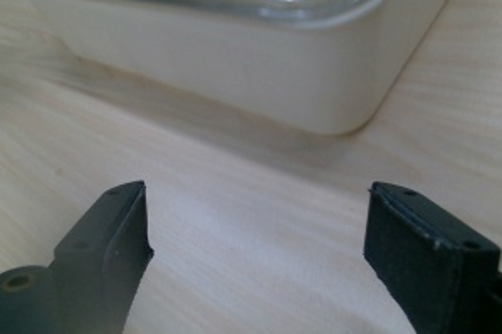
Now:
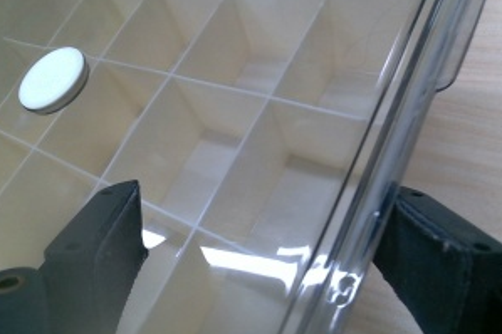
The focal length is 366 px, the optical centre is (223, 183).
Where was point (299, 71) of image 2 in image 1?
out of view
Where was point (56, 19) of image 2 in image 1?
out of view
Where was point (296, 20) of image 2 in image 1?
out of view
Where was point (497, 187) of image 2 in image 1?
out of view
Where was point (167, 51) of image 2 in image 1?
out of view
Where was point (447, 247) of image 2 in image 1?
on the gripper
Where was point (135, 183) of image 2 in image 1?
on the gripper
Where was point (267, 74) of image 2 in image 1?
out of view
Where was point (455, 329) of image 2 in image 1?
on the gripper
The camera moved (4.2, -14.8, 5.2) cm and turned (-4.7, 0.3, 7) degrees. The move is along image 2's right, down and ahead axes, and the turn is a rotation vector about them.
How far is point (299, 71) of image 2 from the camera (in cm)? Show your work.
Same point in image 1: out of view, so can't triangulate
Depth by eye ≈ 17.1 cm
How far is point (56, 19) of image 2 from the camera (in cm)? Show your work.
Same point in image 1: out of view, so can't triangulate
Depth by eye ≈ 27.3 cm
